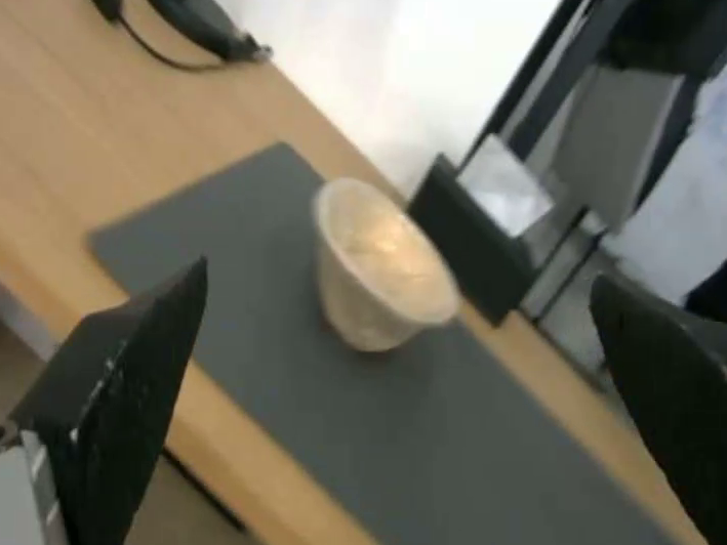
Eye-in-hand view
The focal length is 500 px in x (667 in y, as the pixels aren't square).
Prompt: Is the distance from the camera to the point at (372,490) greater than the distance to the point at (621,476)? Return JSON.
Response: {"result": false}

Prompt: Is the distance from the camera to the point at (565,541) greater than the distance to the point at (188,509)? Return JSON.
Response: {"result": false}

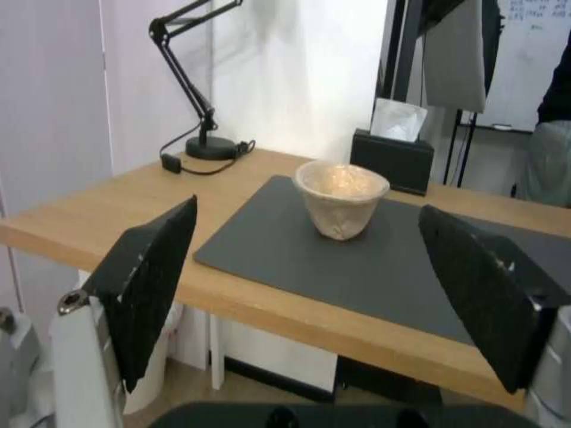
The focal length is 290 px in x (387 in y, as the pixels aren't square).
Prompt: Is the distance from the camera to the point at (484,380) greater than the distance to the bowl seen at (340,199)? Return JSON.
Response: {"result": false}

Prompt: Is the distance from the camera to the point at (498,40) greater than the distance to the point at (48,70)? Return JSON.
Response: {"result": true}

